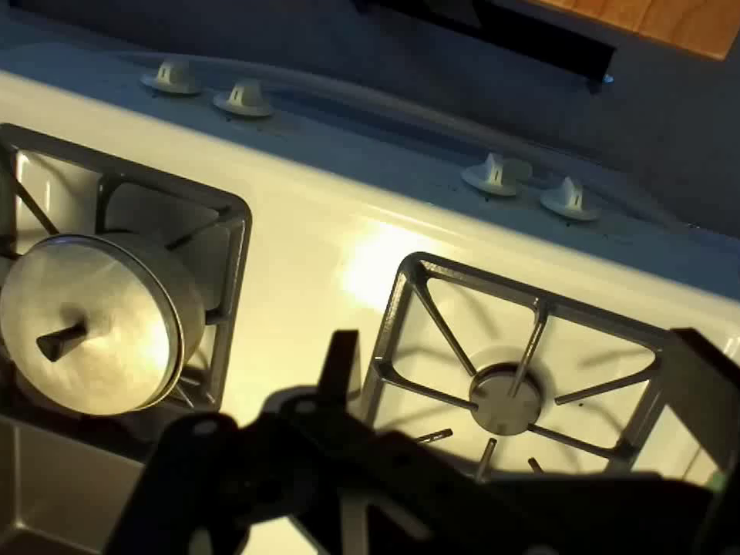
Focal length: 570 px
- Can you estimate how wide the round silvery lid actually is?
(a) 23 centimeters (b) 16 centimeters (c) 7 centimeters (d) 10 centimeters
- b
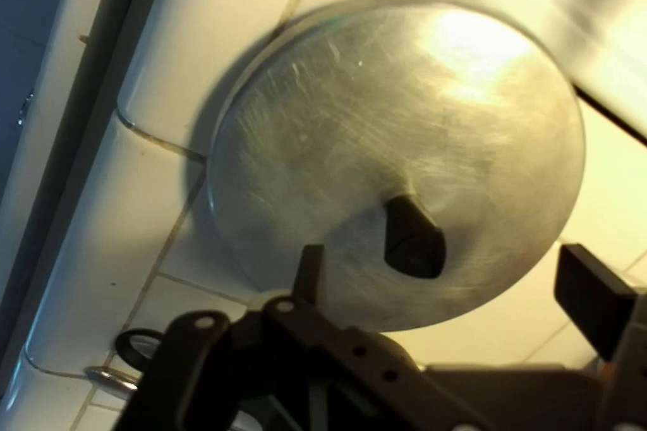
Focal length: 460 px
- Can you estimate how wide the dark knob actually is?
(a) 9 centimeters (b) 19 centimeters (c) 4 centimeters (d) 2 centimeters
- d
